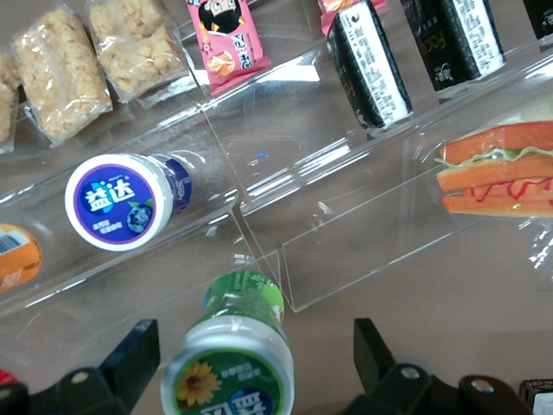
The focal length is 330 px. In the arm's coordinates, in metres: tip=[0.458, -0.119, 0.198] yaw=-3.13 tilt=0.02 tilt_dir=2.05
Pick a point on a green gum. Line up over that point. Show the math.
Green gum: pixel (232, 364)
Spot straight below the gripper: (259, 322)
Offset right in the image ≈ -0.009 m
Offset up in the image ≈ -0.005 m
Image right, in the arm's axes = (cos(yaw), sin(yaw)) = (cos(-3.13), sin(-3.13)) = (-1.000, -0.012)
Image up, in the arm's axes = (-sin(yaw), cos(yaw)) = (0.012, -1.000)
Move = offset right * image right + offset up * image up = -0.009 * (-1.000, -0.012) + (-0.005) * (0.012, -1.000) = (0.009, 0.005) m
New position = tip + move = (0.458, -0.119) + (0.009, 0.005) = (0.467, -0.114) m
Distance to move = sqrt(0.009^2 + 0.005^2) = 0.010 m
Already lined up (within 0.02 m)? 0.010 < 0.02, so yes
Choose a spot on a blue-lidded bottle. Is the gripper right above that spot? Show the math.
Blue-lidded bottle: pixel (122, 201)
Spot straight below the gripper: (259, 322)
Offset right in the image ≈ -0.076 m
Offset up in the image ≈ 0.054 m
Image right, in the arm's axes = (cos(yaw), sin(yaw)) = (cos(-3.13), sin(-3.13)) = (-1.000, -0.012)
Image up, in the arm's axes = (-sin(yaw), cos(yaw)) = (0.012, -1.000)
Move = offset right * image right + offset up * image up = -0.076 * (-1.000, -0.012) + 0.054 * (0.012, -1.000) = (0.077, -0.053) m
New position = tip + move = (0.458, -0.119) + (0.077, -0.053) = (0.535, -0.172) m
Distance to move = sqrt(0.077^2 + (-0.053)^2) = 0.093 m
Lined up (within 0.02 m)? 0.093 >= 0.02, so no
